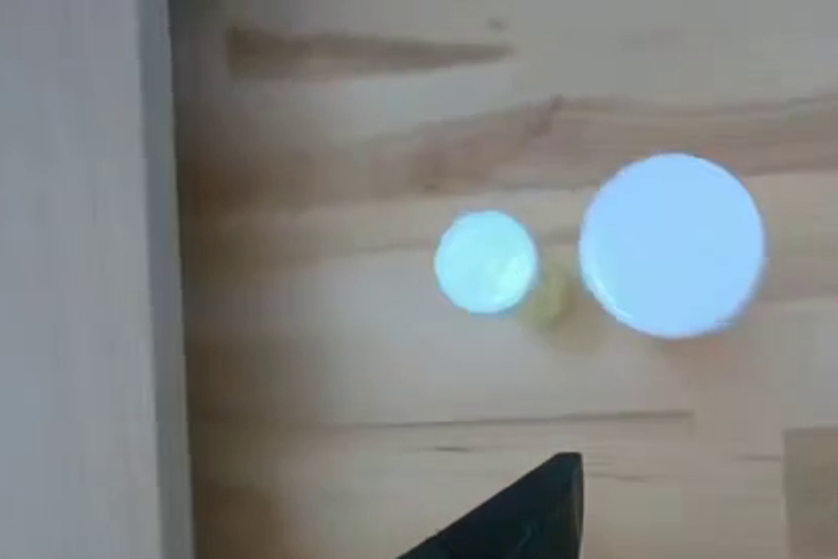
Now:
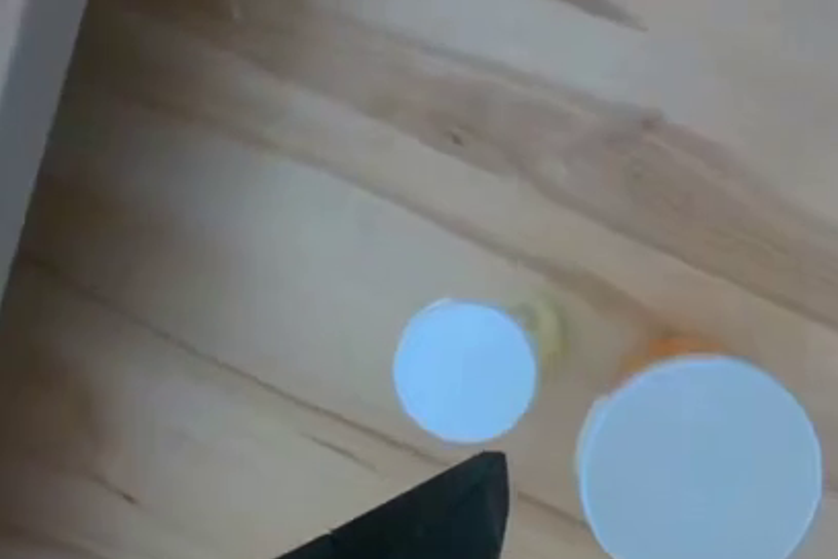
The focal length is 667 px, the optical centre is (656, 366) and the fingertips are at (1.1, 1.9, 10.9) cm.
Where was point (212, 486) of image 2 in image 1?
[377, 524]
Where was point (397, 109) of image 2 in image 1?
[387, 188]
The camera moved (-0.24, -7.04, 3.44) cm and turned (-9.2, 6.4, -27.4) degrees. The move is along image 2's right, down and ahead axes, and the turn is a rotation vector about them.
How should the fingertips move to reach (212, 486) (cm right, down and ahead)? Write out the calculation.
In image 1: (377, 524)
Lens distortion: small
Corrected for the turn = (377, 524) rotated by (9.2, -6.4, 27.4) degrees = (271, 254)
Parallax in y = 254 - 486 = -232 px
Pixels from centre = 254 - 366 = -112 px
Depth = (focal length * move down - pixels from centre * move ahead) / parallax = (667 * (-7.04) - (-112) * 3.44) / (-232) = (-4695.68 - (-385.28)) / (-232) = -4310.4 / (-232) = 18.6 cm
Right of the camera = (x - centre x) * depth / focal length = (212 - 656) * 18.6 / 667 = -12.4 cm
Down from the camera = (y - centre y) * depth / focal length = (486 - 366) * 18.6 / 667 = 3.3 cm
Offset = (right, down, depth) - fingertips = (-12.4, 3.3, 18.6) - (1.1, 1.9, 10.9) = (-13.5, 1.4, 7.7) cm
Between the fingers? no
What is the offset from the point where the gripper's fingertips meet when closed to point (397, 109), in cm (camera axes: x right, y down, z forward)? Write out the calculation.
In image 1: (387, 188)
Lens distortion: small
Corrected for the turn = (387, 188) rotated by (9.2, -6.4, 27.4) degrees = (430, -80)
Parallax in y = -80 - 109 = -189 px
Pixels from centre = -80 - 366 = -446 px
Depth = (focal length * move down - pixels from centre * move ahead) / parallax = (667 * (-7.04) - (-446) * 3.44) / (-189) = (-4695.68 - (-1534.24)) / (-189) = -3161.44 / (-189) = 16.7 cm
Right of the camera = (x - centre x) * depth / focal length = (397 - 656) * 16.7 / 667 = -6.5 cm
Down from the camera = (y - centre y) * depth / focal length = (109 - 366) * 16.7 / 667 = -6.4 cm
Offset = (right, down, depth) - fingertips = (-6.5, -6.4, 16.7) - (1.1, 1.9, 10.9) = (-7.6, -8.3, 5.8) cm
Between the fingers? no
